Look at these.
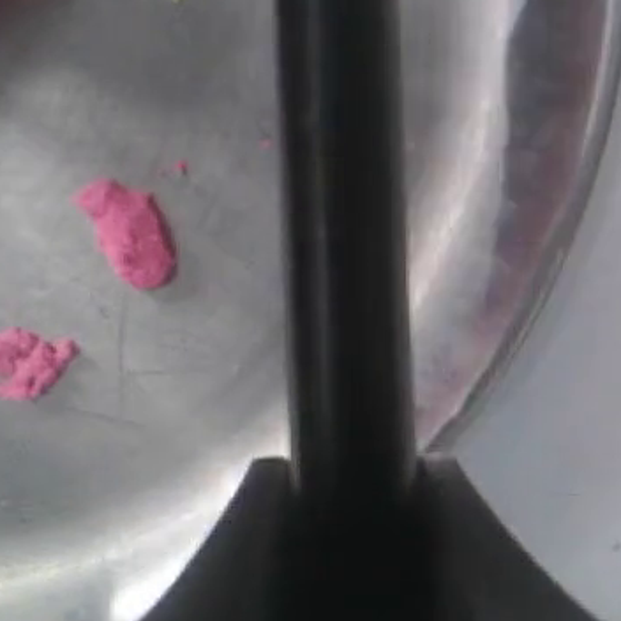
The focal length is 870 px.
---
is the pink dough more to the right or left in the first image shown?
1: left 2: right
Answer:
1
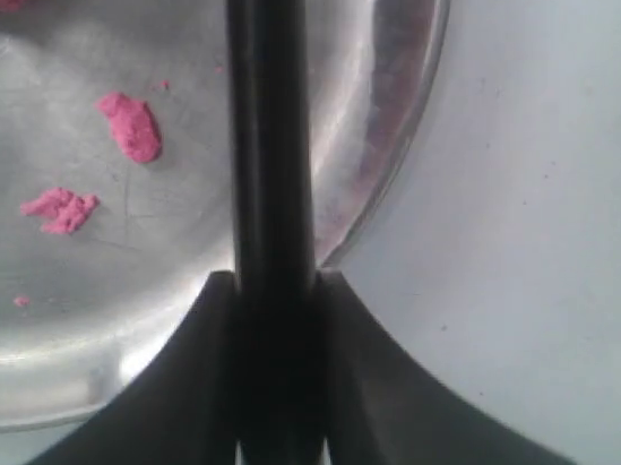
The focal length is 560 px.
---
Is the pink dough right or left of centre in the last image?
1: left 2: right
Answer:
1
